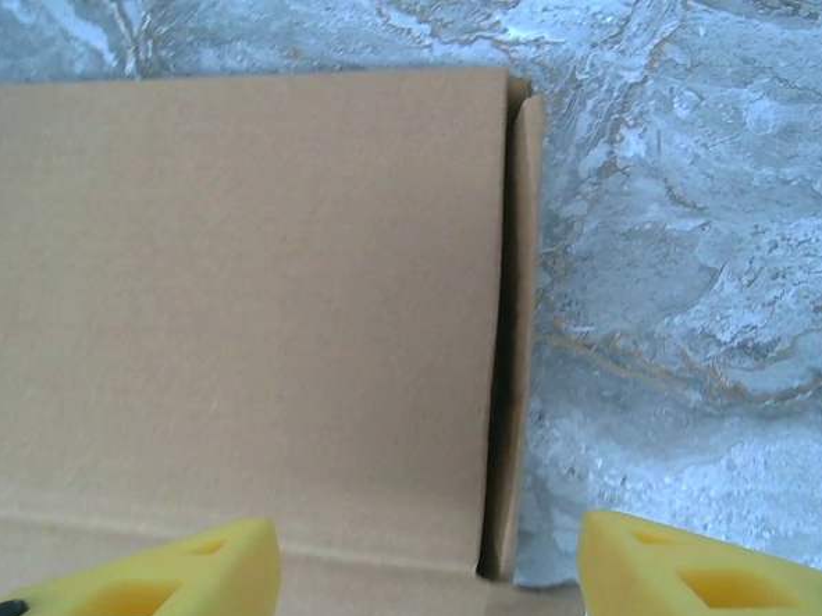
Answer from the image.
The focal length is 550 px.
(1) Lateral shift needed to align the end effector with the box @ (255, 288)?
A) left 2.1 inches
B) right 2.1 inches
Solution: A
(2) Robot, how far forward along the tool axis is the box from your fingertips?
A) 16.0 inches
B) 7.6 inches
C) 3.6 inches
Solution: C
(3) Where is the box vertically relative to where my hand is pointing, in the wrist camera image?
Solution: up 0.5 inches
